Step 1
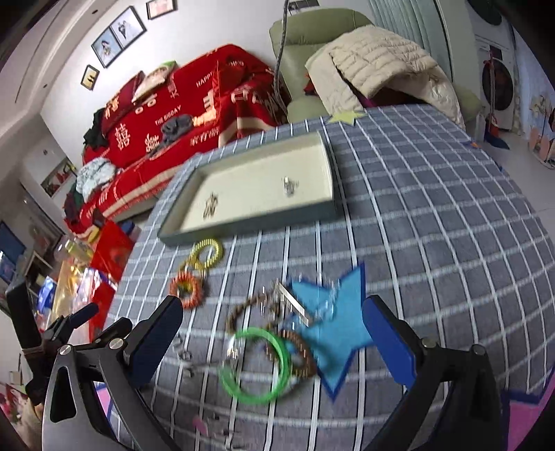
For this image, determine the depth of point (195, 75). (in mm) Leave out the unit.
1236
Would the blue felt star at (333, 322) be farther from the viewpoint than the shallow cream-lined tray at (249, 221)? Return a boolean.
False
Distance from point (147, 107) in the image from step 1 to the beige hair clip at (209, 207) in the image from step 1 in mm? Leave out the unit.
1815
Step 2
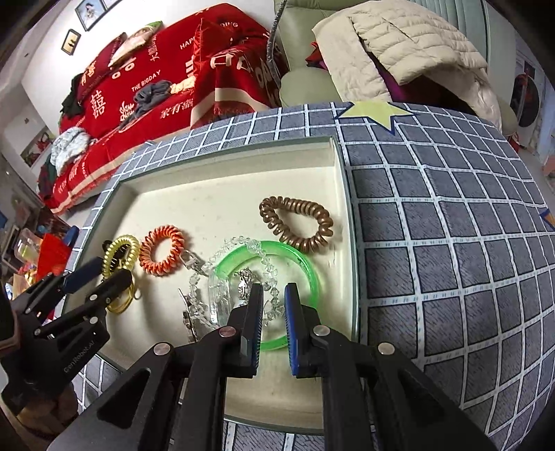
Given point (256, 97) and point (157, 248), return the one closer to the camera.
point (157, 248)
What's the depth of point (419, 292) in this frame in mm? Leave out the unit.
116
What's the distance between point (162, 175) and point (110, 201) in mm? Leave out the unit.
96
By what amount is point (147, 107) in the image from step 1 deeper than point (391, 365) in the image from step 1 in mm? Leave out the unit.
1345
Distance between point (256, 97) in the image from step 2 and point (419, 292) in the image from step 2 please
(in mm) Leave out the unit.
786
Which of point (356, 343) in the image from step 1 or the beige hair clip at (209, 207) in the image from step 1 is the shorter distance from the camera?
point (356, 343) in the image from step 1
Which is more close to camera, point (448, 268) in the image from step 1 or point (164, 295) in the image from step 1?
point (448, 268) in the image from step 1
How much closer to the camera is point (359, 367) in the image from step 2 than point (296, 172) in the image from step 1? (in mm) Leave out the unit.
289
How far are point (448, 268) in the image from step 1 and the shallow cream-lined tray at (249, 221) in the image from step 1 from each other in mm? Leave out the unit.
245
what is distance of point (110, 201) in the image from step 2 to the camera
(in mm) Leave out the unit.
232
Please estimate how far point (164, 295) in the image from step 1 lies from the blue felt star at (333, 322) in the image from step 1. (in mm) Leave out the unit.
242
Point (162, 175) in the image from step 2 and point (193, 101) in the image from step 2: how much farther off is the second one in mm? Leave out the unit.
443
